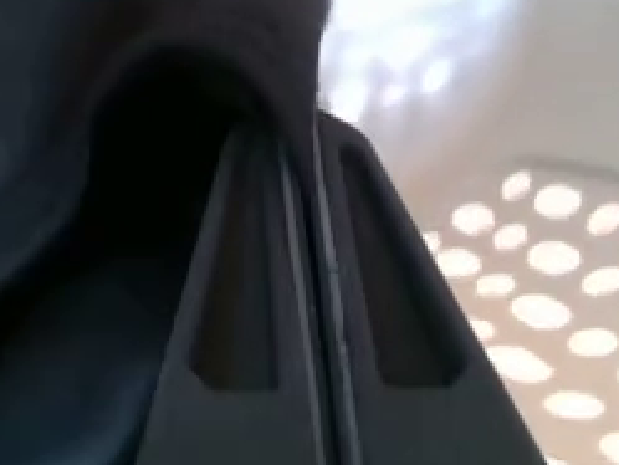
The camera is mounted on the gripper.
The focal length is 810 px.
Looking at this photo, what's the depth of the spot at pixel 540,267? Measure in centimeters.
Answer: 37.9 centimeters.
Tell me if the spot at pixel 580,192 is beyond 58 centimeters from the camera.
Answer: No.
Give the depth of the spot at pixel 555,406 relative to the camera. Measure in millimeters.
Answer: 284 millimeters.
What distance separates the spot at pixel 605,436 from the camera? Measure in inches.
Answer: 10.5 inches.
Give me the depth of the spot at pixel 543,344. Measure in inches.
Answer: 12.8 inches.
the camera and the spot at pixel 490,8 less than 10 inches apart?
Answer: No.
